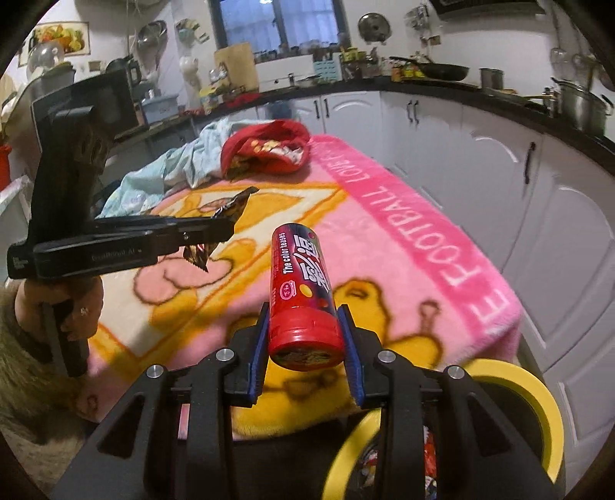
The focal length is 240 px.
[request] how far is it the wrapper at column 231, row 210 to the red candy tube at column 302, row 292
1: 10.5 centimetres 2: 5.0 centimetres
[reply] 1: 10.5 centimetres
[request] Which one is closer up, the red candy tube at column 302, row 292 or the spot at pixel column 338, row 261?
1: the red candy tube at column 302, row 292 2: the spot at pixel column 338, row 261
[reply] 1: the red candy tube at column 302, row 292
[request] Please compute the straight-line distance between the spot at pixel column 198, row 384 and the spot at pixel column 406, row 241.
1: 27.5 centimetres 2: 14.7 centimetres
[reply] 1: 27.5 centimetres
